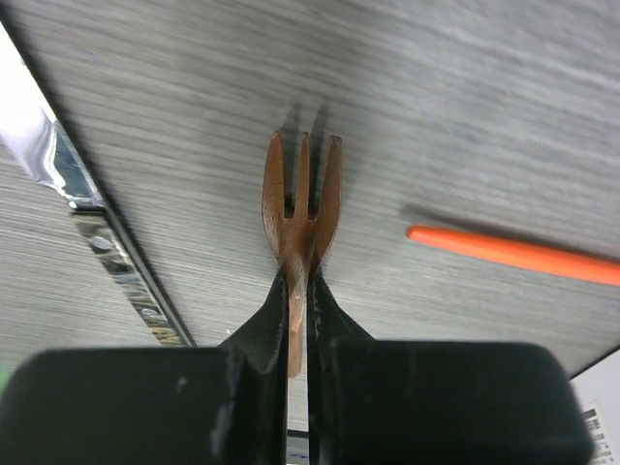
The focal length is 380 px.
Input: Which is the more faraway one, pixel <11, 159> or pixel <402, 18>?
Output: pixel <11, 159>
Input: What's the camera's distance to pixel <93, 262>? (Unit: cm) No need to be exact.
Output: 15
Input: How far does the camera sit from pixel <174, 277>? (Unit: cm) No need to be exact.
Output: 15
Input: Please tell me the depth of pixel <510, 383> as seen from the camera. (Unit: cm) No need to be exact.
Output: 3
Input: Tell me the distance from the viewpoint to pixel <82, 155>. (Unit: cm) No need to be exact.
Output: 11
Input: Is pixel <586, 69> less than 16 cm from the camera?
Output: yep
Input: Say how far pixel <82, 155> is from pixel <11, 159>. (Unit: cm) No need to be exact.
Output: 2
